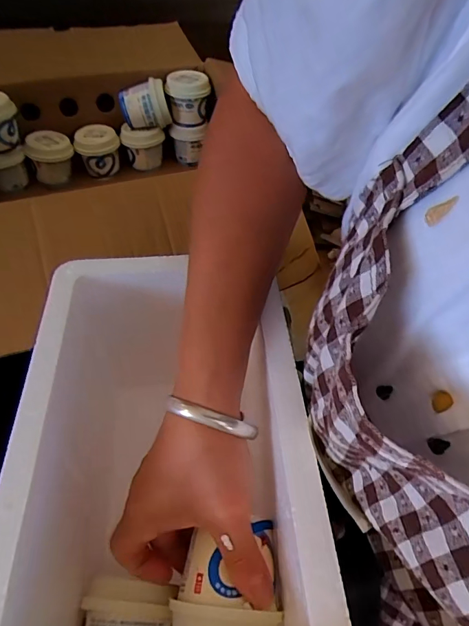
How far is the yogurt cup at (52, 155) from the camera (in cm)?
66.4
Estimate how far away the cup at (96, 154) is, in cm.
68.1
